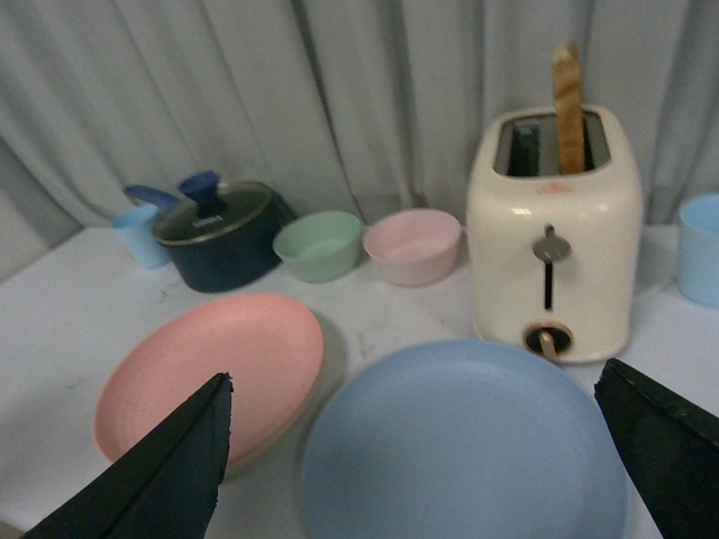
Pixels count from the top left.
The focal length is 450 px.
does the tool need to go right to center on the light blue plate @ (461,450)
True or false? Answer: true
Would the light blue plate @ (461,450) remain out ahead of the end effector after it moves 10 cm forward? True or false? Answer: true
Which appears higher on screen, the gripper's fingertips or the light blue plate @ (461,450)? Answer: the gripper's fingertips
